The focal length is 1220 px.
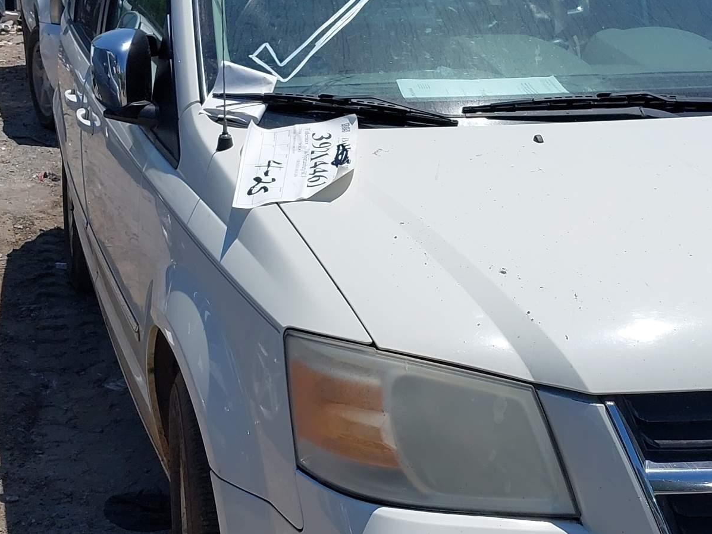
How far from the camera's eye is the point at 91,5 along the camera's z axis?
441cm

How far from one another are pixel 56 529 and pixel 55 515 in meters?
0.10

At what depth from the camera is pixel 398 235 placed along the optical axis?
7.33 feet

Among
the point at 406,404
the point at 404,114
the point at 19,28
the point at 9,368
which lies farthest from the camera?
the point at 19,28

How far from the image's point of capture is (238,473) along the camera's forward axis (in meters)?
2.19

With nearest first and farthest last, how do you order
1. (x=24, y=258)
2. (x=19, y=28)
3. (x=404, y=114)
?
(x=404, y=114)
(x=24, y=258)
(x=19, y=28)

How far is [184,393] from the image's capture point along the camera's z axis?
2586mm

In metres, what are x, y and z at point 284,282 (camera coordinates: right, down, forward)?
(-0.12, 0.03, 2.16)

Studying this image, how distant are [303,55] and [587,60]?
741mm

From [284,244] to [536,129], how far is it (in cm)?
78

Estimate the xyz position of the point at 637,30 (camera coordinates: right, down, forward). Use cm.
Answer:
(75, -63, 321)

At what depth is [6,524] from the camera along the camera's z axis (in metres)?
3.85

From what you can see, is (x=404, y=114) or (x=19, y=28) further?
(x=19, y=28)

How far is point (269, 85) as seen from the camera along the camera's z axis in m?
2.83

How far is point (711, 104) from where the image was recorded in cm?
293

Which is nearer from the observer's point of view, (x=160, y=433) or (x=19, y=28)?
(x=160, y=433)

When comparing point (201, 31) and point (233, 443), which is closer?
point (233, 443)

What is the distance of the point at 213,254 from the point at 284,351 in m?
0.42

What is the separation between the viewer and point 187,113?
2.82m

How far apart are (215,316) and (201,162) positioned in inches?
16.9

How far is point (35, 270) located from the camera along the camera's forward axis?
6.34 metres

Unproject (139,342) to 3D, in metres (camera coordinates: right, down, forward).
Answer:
(-0.56, 0.20, 3.21)

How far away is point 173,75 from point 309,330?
3.76 feet
